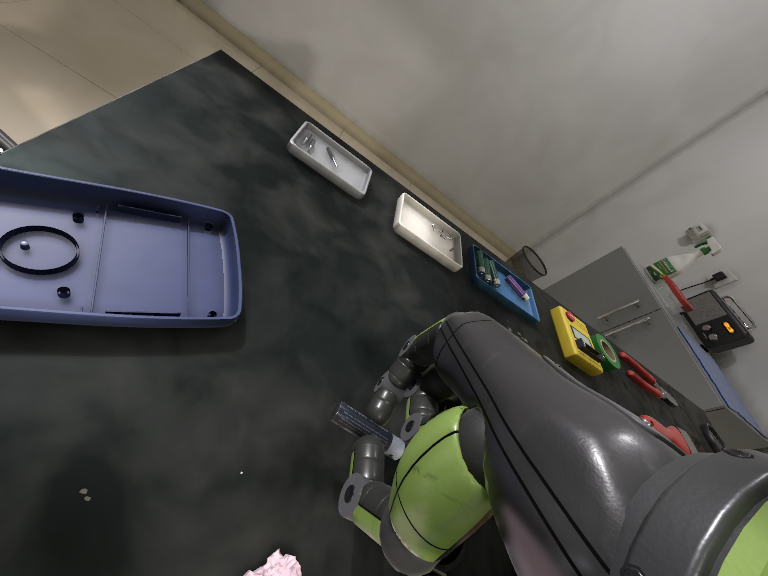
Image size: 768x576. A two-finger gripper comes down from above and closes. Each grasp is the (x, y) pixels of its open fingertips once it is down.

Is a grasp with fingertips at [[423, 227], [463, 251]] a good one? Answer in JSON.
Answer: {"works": true}

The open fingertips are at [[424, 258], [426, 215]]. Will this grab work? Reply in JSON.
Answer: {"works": true}

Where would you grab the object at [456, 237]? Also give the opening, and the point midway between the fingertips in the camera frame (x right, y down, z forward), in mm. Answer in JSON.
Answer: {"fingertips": [[422, 229], [462, 274]], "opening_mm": 75, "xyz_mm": [73, -45, 394]}

